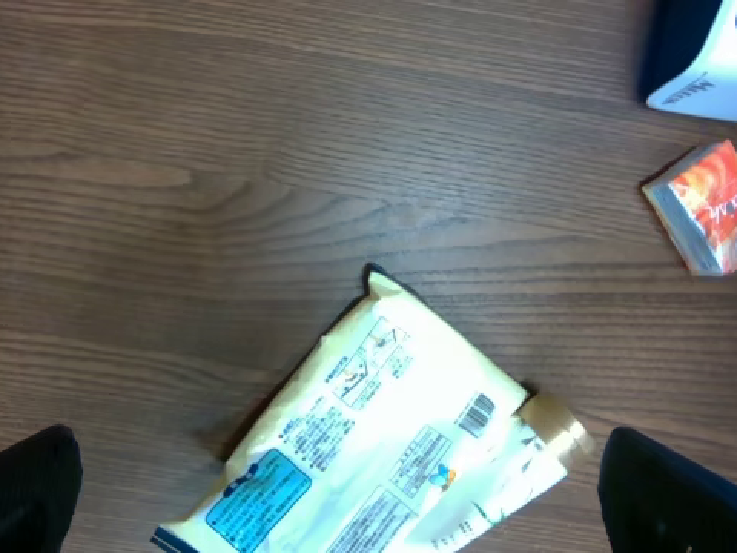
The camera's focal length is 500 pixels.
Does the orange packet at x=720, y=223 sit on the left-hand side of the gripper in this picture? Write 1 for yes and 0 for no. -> 0
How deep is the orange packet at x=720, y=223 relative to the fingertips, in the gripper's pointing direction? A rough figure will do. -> 0.23 m.
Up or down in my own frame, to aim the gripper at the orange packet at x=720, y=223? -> Down.
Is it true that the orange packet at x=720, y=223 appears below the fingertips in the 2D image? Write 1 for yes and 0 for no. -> 0.
